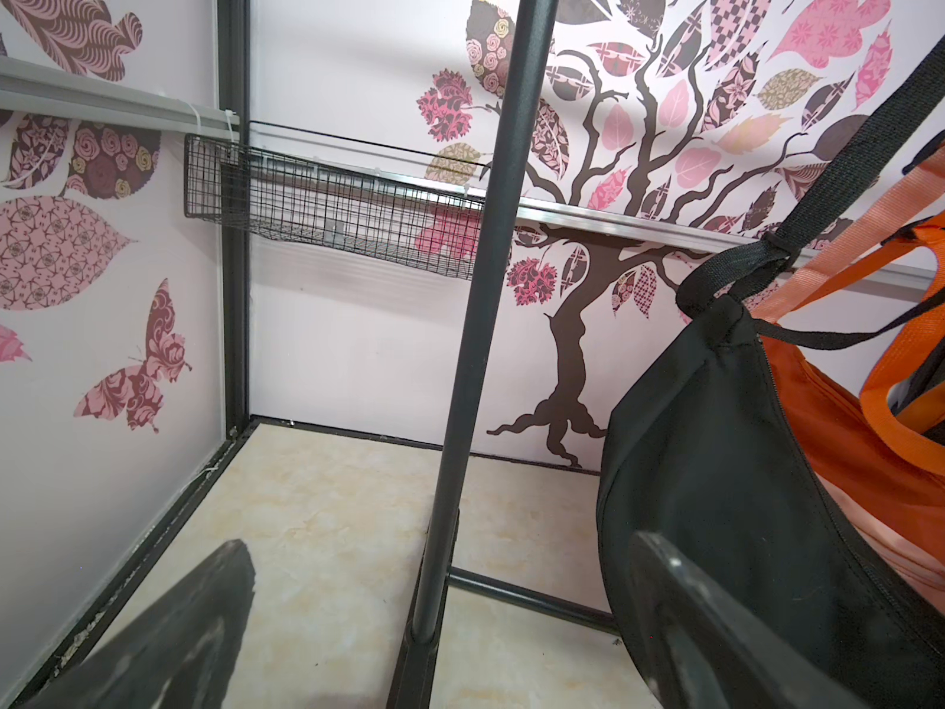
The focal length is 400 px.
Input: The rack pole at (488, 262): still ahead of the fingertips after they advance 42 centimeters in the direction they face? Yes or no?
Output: No.
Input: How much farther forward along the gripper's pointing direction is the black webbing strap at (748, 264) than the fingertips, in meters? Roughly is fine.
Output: 0.22 meters ahead.
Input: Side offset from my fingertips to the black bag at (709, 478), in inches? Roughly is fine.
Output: That's 8 inches right.
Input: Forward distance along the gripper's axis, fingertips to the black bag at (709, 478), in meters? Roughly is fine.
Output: 0.15 meters or so.
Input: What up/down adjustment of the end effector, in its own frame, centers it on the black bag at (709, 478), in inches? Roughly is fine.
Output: It's 5 inches down in the gripper's frame.
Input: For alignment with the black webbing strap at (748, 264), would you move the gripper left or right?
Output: I'd say right.
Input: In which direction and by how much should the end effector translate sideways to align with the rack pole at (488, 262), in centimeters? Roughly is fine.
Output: Should be 4 centimeters right.
